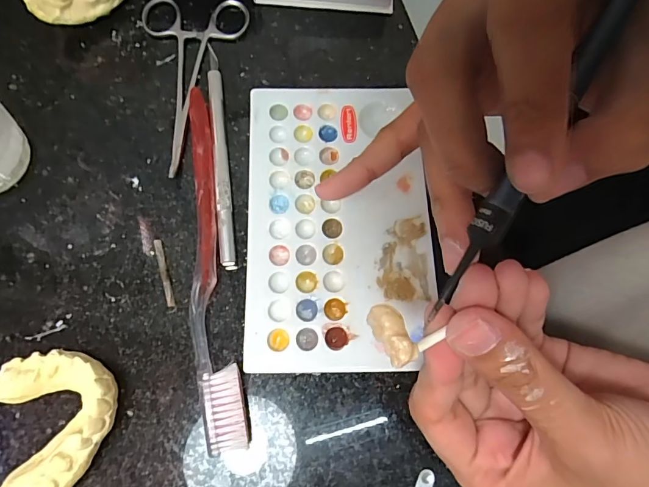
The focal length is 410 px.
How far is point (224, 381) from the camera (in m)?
0.203
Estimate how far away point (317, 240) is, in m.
0.210
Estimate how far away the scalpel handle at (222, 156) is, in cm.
22.8
